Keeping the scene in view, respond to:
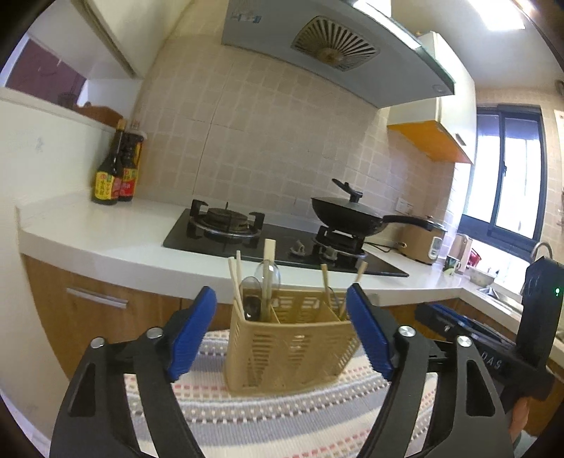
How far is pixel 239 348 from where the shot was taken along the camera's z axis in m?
0.21

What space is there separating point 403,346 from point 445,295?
0.82 metres

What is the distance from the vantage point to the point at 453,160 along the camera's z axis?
103.9 centimetres

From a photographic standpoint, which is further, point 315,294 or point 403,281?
point 403,281

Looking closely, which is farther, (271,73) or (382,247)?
(382,247)

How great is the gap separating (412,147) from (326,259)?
1.10m

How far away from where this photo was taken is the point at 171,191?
0.80 m

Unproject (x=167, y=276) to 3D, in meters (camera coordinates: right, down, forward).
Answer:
(-0.181, 0.067, 0.304)

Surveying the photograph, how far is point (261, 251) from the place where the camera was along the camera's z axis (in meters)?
0.51

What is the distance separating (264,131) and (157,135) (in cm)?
45.9

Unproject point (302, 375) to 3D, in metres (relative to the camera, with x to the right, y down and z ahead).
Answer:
(0.029, 0.193, 0.248)

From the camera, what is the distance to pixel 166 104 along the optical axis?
68.4cm

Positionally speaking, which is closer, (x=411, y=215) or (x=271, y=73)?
(x=271, y=73)

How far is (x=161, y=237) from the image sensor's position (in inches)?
16.54

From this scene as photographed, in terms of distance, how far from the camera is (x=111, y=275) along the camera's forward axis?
0.27 m

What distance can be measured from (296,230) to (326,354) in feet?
2.13

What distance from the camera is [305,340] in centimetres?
22.1

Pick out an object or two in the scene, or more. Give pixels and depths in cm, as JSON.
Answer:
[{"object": "woven cloth", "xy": [282, 415], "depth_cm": 21.4}, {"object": "basket", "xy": [292, 348], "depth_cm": 22.1}]
